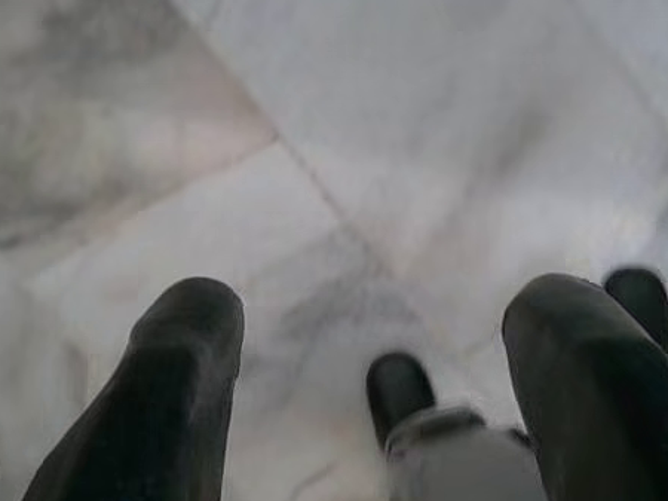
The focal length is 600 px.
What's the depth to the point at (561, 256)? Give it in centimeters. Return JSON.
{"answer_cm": 62.4}

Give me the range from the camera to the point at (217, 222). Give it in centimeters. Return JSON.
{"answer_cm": 63.3}

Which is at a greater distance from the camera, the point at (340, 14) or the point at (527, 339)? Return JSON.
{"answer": "point at (340, 14)"}

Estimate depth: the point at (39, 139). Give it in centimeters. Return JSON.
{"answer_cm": 64.0}

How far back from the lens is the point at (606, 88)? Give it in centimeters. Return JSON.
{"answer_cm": 62.3}

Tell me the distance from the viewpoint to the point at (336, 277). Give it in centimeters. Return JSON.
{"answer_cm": 62.7}

